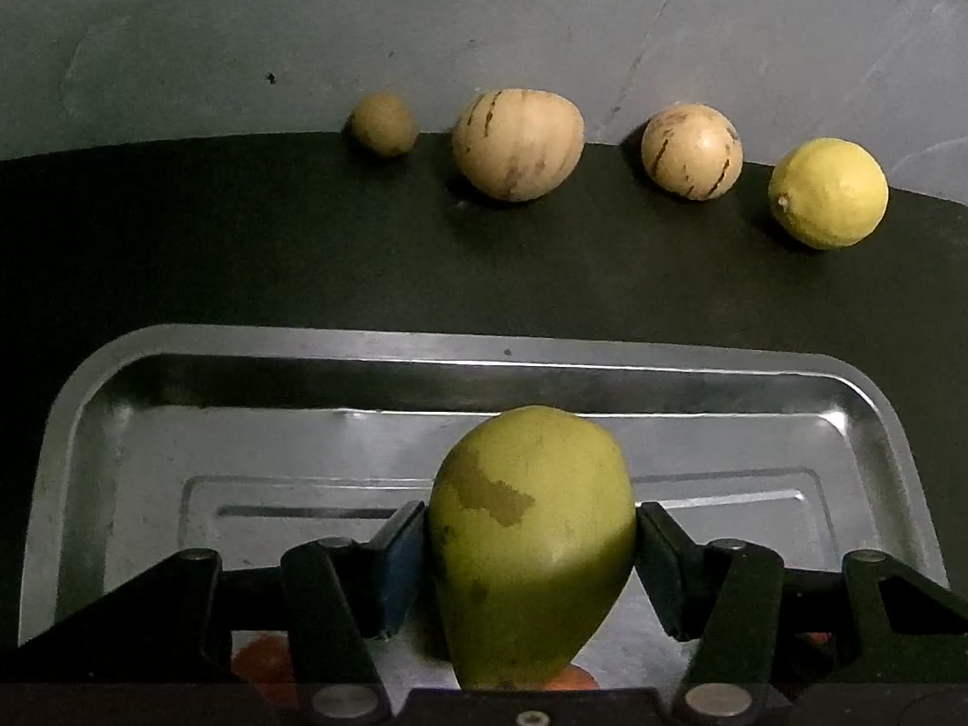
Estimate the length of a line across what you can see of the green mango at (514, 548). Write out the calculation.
Actual size ~ 4.5 cm
Edge pixels: (431, 555), (635, 540)
Size in pixels = sqrt((635 - 431)**2 + (555 - 540)**2) = 205 px
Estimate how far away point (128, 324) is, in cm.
18.9
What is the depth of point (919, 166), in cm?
37.7
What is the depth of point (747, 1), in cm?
25.6
